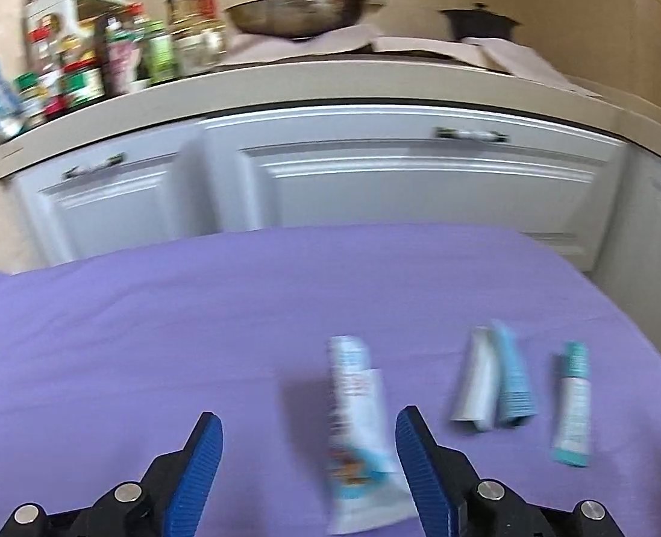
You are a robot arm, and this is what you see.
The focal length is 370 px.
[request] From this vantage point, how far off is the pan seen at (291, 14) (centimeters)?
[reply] 59.6 centimeters
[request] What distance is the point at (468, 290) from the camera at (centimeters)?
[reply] 29.1 centimeters
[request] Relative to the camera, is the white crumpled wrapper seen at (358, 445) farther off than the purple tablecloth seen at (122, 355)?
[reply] nope
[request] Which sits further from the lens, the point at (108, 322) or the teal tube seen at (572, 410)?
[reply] the point at (108, 322)
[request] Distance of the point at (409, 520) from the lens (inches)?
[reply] 5.5 inches
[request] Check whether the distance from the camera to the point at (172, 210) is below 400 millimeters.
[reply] nope
